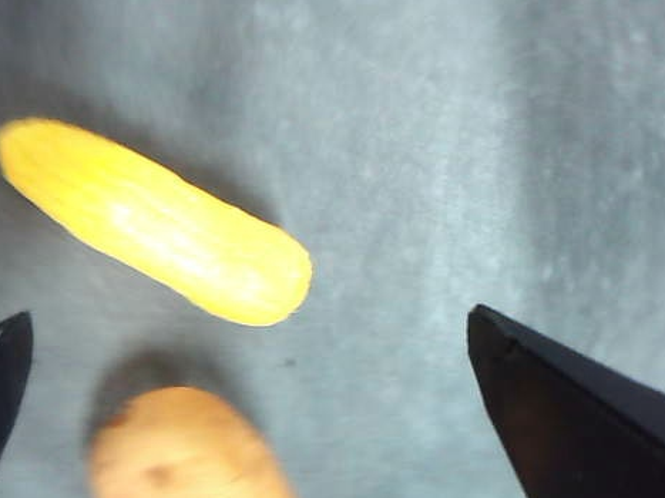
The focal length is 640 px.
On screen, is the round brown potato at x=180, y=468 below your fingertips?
Yes.

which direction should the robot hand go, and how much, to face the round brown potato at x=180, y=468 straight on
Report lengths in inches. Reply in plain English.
Adjust 1 inch to the left and 4 inches down.

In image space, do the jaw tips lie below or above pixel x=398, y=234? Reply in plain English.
The jaw tips appear below pixel x=398, y=234 in the picture.

